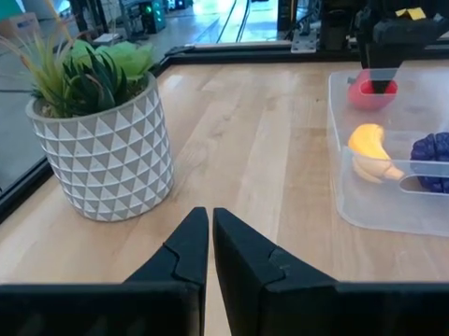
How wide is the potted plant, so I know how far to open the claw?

My estimate is 122 mm.

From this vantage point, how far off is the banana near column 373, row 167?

The depth is 244 mm.

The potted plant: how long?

About 185 mm.

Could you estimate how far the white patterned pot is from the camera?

Approximately 279 mm.

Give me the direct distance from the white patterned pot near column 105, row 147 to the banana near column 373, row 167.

230 mm or so.

